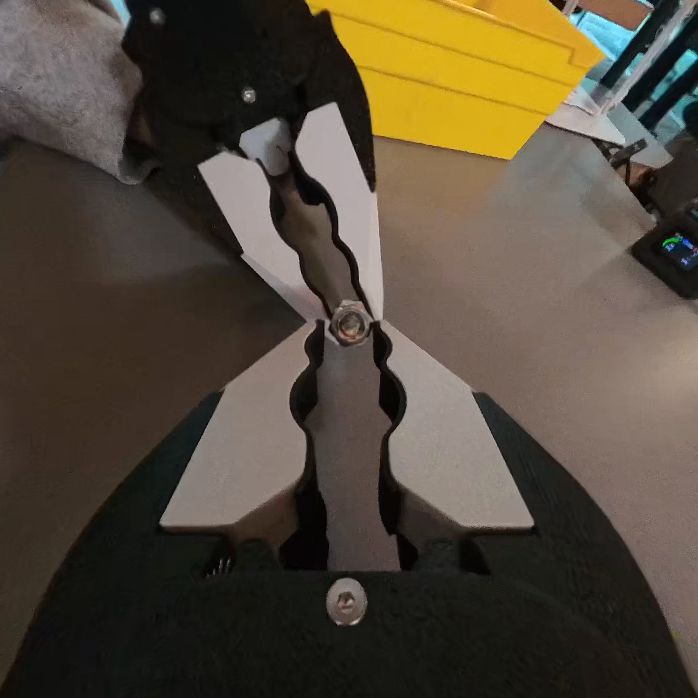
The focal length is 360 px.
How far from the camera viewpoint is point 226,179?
15.9cm

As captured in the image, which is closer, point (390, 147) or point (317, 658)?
point (317, 658)

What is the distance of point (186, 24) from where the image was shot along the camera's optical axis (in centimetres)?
14.3

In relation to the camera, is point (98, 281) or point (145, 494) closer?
point (145, 494)

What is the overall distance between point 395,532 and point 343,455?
9.4cm

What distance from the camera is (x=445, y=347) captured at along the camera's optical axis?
0.730 feet

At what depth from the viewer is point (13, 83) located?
0.189 m

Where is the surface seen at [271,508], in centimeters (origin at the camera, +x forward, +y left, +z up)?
(6.7, 1.4, -3.0)

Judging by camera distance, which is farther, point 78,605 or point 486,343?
point 486,343

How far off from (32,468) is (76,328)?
0.063 meters

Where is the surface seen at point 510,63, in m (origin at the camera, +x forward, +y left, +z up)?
(0.287, -0.129, 0.227)

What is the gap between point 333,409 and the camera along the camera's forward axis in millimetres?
180

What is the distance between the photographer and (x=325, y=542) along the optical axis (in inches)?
5.81

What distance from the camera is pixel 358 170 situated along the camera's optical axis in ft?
0.533

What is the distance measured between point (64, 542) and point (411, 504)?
132 mm

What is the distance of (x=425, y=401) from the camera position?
0.301 ft

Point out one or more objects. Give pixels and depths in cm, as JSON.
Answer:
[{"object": "lit screen", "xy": [684, 251], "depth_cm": 32.1}, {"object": "yellow bin", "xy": [453, 59], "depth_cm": 27.7}, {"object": "grey table", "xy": [522, 343], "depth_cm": 24.4}, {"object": "grey sleeve", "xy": [18, 46], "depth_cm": 18.4}]

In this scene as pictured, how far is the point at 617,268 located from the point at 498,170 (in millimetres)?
150
